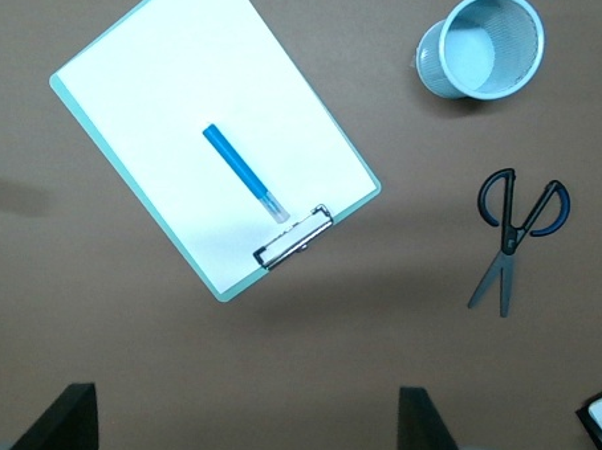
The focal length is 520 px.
the blue marker at (244, 172) horizontal offset from tool tip = 3.0 cm to the left
Image-frame vertical shift to point the fingers at the blue marker at (244, 172) = up
the blue marker at (244, 172) along-axis offset from the fingertips = 38.9 cm
